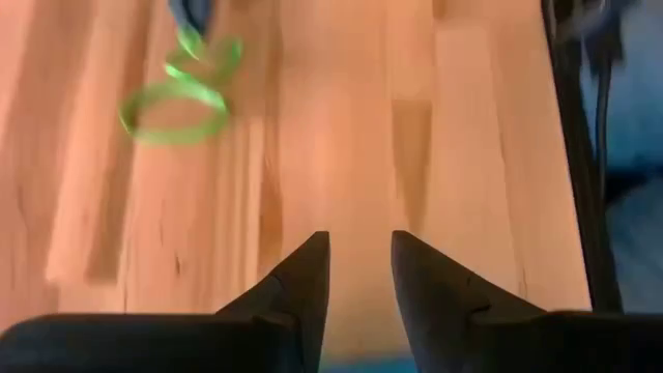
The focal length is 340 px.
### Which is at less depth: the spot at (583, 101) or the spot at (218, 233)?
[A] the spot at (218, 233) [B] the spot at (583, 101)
A

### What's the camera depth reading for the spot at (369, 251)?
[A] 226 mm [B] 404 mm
A

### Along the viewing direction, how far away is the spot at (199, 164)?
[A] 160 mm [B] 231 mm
B

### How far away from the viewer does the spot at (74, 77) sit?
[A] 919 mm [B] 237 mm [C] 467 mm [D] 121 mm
B

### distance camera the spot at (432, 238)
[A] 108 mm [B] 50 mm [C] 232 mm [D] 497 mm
C

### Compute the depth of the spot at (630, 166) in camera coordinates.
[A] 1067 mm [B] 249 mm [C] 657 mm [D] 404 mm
B

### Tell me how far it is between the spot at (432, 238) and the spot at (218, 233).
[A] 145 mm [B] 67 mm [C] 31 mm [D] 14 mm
A

